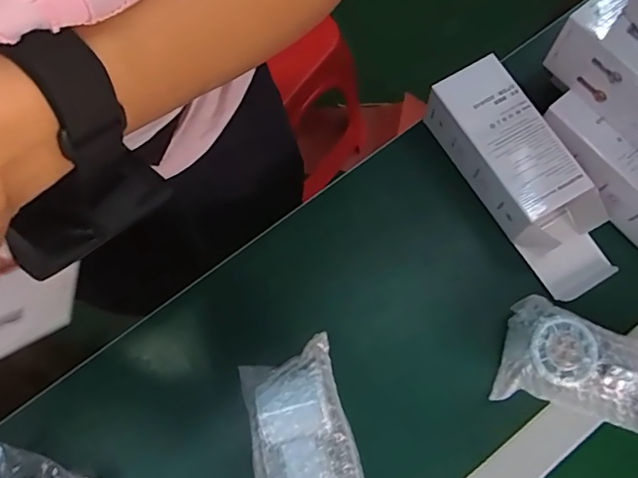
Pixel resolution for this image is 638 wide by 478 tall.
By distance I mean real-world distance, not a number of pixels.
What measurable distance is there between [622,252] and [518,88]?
200 millimetres

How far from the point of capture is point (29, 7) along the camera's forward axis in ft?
0.521

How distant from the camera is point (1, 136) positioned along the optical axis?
0.171m

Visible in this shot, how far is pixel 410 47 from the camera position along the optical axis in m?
1.215

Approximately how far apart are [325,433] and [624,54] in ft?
1.330

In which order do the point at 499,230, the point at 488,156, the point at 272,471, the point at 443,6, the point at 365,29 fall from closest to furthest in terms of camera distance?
the point at 272,471
the point at 488,156
the point at 499,230
the point at 443,6
the point at 365,29

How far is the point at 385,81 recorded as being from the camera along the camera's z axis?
130.5 centimetres

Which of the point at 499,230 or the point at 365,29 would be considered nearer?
the point at 499,230

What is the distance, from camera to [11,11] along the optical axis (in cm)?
15.7

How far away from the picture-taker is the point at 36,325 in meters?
0.289

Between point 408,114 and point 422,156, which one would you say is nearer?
point 422,156

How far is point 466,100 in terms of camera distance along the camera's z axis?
0.482 meters

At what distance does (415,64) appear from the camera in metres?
1.226

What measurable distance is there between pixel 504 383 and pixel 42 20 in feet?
1.360

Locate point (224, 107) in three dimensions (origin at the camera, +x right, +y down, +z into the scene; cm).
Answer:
(-7.6, -10.8, 42.3)

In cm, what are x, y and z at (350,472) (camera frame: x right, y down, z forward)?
(2.6, 18.5, 41.6)

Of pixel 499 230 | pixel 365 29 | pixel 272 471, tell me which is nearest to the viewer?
pixel 272 471

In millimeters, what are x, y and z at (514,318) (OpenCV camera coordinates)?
(177, 70, 458)

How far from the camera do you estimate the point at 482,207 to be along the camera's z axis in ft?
1.740

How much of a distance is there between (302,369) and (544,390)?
0.203 meters

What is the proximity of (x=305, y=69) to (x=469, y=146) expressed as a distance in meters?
0.527

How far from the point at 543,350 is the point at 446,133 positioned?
0.751 ft

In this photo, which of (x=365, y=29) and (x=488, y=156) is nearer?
(x=488, y=156)
